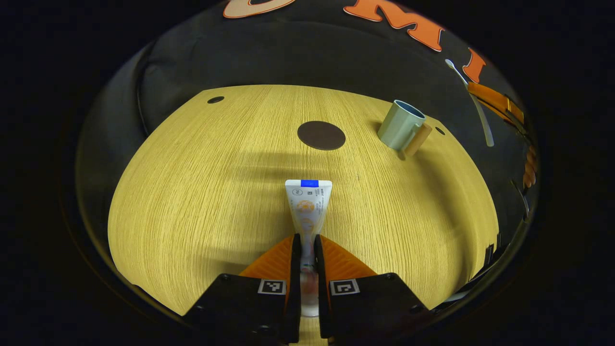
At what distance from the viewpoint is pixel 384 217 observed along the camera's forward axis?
0.209 meters

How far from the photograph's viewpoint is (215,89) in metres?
0.483

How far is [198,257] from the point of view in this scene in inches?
5.35

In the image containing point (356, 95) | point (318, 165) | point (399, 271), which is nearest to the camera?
point (399, 271)

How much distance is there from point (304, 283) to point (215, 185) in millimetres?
200

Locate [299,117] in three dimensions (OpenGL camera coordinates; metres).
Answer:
(-0.021, 0.166, -0.355)

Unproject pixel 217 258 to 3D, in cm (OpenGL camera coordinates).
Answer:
(-11.3, -11.7, -14.3)

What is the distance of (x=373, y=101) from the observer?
527 mm

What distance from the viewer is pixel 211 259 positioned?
140 mm

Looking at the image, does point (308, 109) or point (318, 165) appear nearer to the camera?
point (318, 165)

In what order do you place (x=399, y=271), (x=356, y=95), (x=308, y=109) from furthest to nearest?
(x=356, y=95)
(x=308, y=109)
(x=399, y=271)

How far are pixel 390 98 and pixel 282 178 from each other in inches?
25.54

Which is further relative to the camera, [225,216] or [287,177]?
[287,177]

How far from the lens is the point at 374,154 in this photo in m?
0.301

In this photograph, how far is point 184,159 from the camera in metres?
0.233

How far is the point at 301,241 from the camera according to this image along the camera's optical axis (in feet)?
0.439

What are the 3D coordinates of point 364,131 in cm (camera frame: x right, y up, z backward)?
(14.3, 12.7, -35.1)

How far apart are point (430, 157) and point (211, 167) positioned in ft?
1.755

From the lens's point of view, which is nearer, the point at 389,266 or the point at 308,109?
the point at 389,266

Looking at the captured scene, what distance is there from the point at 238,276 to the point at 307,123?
1.114 ft

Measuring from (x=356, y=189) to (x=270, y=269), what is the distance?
0.630ft

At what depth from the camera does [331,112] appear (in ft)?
1.300

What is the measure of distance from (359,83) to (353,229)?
0.627 meters
